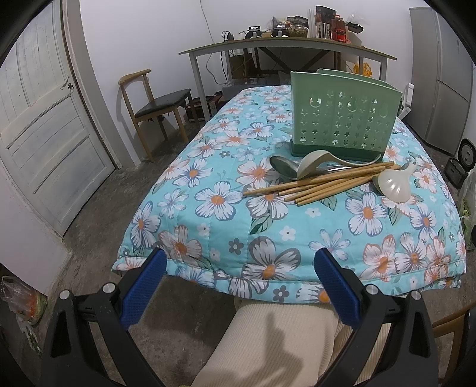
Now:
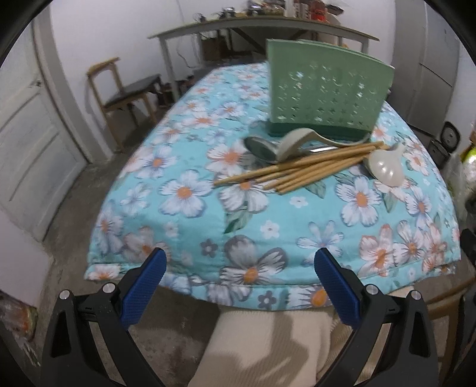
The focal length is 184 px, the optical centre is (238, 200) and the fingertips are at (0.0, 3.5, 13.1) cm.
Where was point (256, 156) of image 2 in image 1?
[280, 173]
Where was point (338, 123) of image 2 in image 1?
[352, 145]
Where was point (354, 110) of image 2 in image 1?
[366, 133]
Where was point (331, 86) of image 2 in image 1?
[345, 112]
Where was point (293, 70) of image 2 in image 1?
[313, 98]
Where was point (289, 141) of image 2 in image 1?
[308, 161]
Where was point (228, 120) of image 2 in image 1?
[256, 139]
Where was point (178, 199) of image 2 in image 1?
[212, 204]
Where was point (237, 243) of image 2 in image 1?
[260, 243]
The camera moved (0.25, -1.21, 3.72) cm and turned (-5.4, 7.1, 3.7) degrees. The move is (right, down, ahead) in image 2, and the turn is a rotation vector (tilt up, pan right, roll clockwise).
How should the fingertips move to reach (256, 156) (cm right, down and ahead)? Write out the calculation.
In image 1: (280, 173)
Lens distortion: small
Corrected for the turn = (280, 173) rotated by (5.4, -7.1, -3.7) degrees = (255, 154)
Disparity in y = 154 − 156 = -2 px, too small to triangulate
Depth ≈ 20.2 cm
Right of the camera ≈ 2.1 cm
Down from the camera ≈ -5.0 cm
From the fingertips = (right, down, depth) − fingertips = (2.1, -5.0, 20.2) − (0.0, 3.5, 13.1) = (2.1, -8.5, 7.1) cm
Is that point where the fingertips would close? no
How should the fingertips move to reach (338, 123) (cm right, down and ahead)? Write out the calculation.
In image 1: (352, 145)
Lens distortion: too large to triangulate
Depth ≈ 22.9 cm
Right of the camera ≈ 15.2 cm
Down from the camera ≈ -11.6 cm
From the fingertips = (right, down, depth) − fingertips = (15.2, -11.6, 22.9) − (0.0, 3.5, 13.1) = (15.2, -15.1, 9.8) cm
Is that point where the fingertips would close? no
